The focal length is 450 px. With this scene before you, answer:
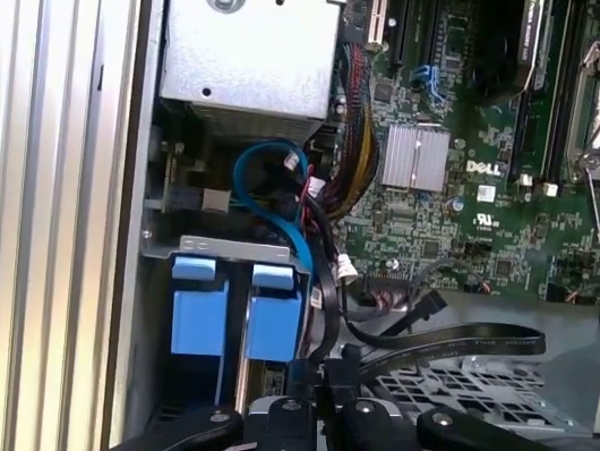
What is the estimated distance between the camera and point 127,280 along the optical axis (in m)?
0.163

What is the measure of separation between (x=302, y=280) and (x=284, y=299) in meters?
0.011

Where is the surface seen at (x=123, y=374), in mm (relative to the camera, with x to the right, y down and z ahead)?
(-67, 56, 165)

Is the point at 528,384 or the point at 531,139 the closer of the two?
the point at 531,139

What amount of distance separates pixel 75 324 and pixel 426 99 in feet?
0.991

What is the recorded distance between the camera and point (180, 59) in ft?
0.531

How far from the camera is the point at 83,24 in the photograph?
310mm

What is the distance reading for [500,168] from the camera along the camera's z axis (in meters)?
0.334

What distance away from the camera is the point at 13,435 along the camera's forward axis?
317mm

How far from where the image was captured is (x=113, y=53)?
1.031 ft

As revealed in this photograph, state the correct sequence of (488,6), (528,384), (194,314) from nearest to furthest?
(194,314), (488,6), (528,384)

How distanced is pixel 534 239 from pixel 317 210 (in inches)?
7.73

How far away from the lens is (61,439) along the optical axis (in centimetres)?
32.2

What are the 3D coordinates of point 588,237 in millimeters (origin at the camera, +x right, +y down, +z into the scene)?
(220, 9, 347)

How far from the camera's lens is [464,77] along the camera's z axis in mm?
325

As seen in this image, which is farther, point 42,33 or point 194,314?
point 42,33

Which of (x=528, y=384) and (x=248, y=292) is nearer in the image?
(x=248, y=292)

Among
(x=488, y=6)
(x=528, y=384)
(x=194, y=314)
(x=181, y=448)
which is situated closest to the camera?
(x=181, y=448)

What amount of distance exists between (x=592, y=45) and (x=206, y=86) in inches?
12.17

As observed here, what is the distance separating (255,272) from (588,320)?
1.045 feet

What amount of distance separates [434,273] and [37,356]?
29.9 cm

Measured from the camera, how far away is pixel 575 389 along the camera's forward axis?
28.5cm

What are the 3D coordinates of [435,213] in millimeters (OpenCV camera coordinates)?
(99, -8, 331)
